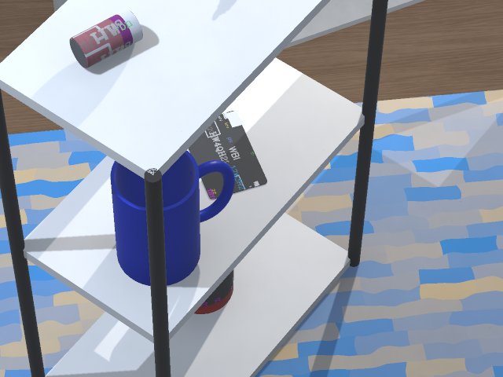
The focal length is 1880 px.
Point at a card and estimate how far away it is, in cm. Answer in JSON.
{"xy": [229, 150], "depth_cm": 167.4}
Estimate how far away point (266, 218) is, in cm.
163.3
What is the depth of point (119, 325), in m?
1.843
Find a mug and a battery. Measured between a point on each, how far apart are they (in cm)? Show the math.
Mug: at (175, 216), depth ~ 151.3 cm
Battery: at (106, 38), depth ~ 141.1 cm
Difference across the image ~ 14.3 cm
Depth difference = 151.3 - 141.1 = 10.2 cm
Total distance = sqrt(difference across the image**2 + depth difference**2) = sqrt(14.3**2 + 10.2**2) = 17.6 cm
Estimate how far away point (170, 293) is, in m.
1.587
